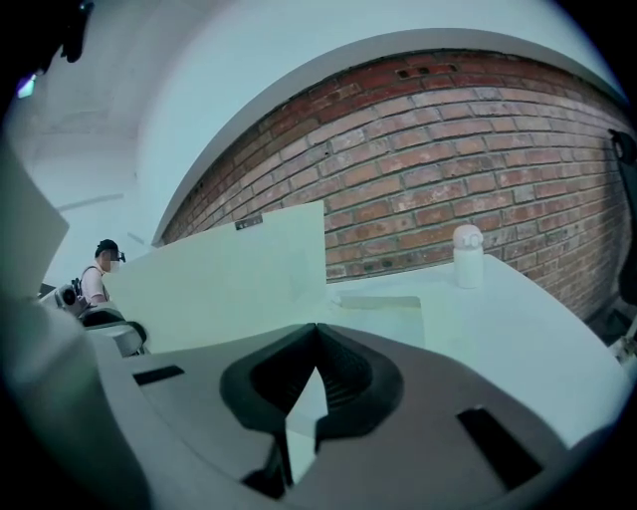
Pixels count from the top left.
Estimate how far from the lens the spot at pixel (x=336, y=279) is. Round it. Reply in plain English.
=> The spot at pixel (x=336, y=279) sits about 55 cm away.
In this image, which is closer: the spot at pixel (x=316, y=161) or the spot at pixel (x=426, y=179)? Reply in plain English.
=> That's the spot at pixel (x=426, y=179).
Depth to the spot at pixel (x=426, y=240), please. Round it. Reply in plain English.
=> It's about 40 cm away.
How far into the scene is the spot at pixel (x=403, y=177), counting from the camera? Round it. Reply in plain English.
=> 38 cm.
